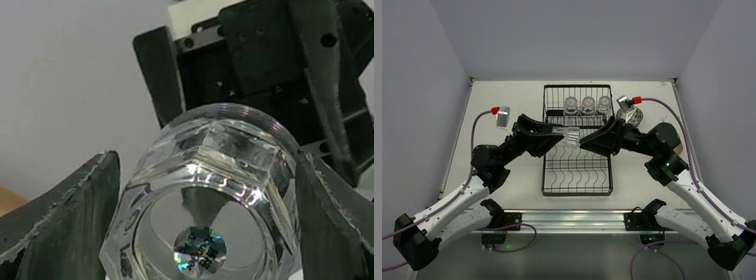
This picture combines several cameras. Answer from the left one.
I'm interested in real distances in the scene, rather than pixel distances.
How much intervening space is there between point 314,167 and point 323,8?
13.4 cm

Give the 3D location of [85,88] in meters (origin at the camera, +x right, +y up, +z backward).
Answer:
(-0.154, 0.080, -0.807)

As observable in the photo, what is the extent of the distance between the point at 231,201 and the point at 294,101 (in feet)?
0.495

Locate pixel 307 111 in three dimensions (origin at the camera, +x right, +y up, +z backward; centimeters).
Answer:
(6.5, 1.6, -27.0)

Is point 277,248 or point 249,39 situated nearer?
point 277,248

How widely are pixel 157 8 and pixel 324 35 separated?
548mm

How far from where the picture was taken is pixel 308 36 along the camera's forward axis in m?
0.242

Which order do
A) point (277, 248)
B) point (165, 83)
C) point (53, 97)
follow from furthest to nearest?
point (53, 97) > point (165, 83) > point (277, 248)

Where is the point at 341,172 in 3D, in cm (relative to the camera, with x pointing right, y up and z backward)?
(6.1, -1.3, -19.8)

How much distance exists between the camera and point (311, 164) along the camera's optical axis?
5.41 inches

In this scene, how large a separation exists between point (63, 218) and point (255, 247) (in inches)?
2.07

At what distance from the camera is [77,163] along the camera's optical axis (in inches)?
33.34

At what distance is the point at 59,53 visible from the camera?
79.5 centimetres

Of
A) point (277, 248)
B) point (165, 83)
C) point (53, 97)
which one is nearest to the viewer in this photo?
point (277, 248)

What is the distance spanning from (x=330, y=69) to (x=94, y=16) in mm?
598

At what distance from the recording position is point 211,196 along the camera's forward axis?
0.437ft

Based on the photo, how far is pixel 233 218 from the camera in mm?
132

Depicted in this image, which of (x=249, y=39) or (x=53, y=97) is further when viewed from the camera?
(x=53, y=97)

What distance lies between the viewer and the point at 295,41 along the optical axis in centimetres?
25.6

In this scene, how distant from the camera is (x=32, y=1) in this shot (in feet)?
2.543

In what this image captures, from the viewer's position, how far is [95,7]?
2.517ft

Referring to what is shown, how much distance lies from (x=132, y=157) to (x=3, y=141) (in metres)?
0.208
